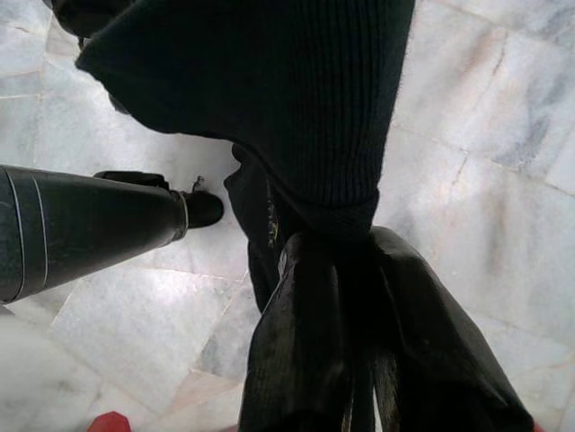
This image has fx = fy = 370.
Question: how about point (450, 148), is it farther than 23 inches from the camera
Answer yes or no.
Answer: Yes.

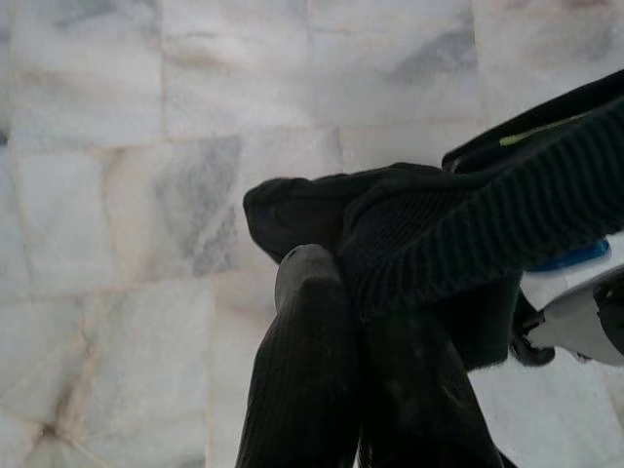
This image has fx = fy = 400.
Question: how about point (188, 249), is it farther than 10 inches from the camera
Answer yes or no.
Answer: Yes.

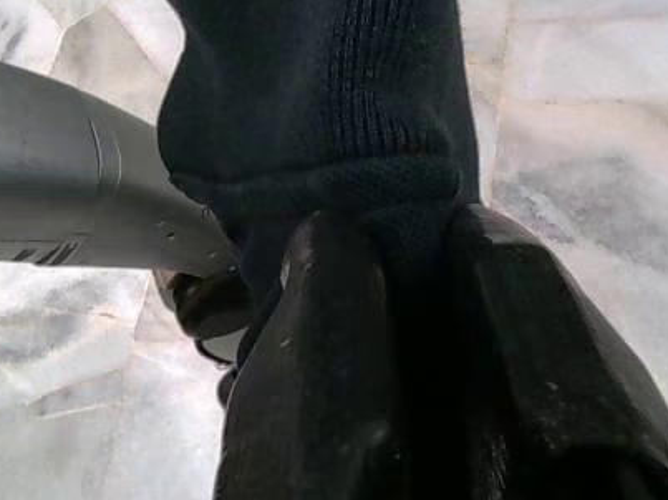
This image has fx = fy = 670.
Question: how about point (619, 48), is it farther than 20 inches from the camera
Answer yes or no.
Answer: Yes.

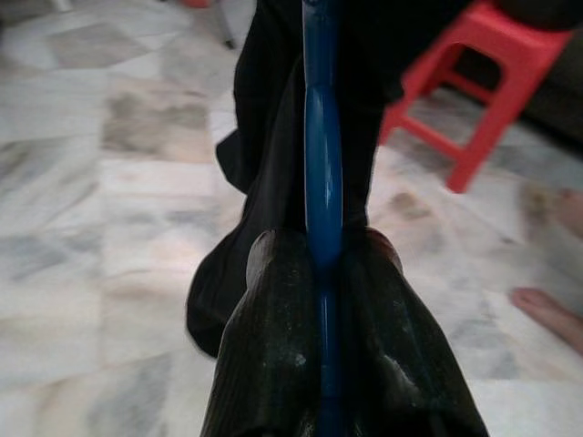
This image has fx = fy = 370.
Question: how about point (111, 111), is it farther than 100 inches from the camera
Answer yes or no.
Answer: No.

